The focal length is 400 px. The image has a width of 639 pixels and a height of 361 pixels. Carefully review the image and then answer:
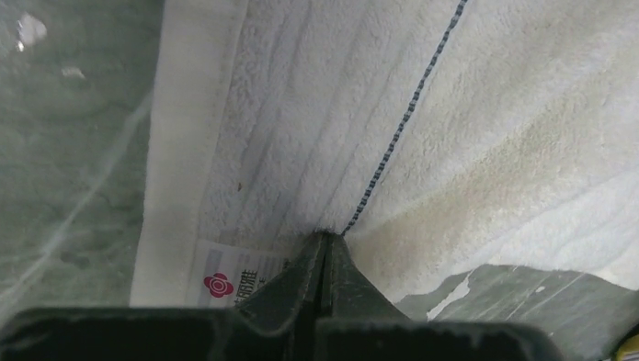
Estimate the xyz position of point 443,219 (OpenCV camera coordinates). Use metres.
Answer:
(0.052, 0.016, 0.161)

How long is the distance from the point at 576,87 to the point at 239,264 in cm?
14.0

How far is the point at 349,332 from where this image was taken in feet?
0.107

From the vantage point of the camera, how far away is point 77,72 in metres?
0.091

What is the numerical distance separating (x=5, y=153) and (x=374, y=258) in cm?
12.4

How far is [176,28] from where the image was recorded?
0.091 m

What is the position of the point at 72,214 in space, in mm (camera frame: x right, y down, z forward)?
(-68, 9, 113)

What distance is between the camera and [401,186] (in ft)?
0.470

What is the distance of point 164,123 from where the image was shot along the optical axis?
0.104 metres

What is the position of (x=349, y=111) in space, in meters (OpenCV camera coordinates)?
(0.009, -0.021, 0.119)

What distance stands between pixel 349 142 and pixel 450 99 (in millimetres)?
36

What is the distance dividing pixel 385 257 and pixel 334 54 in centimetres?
9.0

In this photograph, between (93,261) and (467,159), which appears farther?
(467,159)

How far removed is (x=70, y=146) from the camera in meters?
0.101

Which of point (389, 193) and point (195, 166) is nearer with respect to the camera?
point (195, 166)

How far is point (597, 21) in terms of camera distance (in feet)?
0.417

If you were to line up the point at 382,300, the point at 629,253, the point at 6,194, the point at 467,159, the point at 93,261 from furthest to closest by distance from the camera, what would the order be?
the point at 629,253
the point at 467,159
the point at 93,261
the point at 6,194
the point at 382,300

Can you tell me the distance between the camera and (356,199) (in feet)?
0.461

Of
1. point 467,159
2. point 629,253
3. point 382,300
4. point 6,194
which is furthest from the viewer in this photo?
point 629,253

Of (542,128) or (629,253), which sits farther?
(629,253)

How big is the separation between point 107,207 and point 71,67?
4.1 cm

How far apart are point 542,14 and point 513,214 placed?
8.4 cm

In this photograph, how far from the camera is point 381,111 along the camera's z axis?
0.122 meters
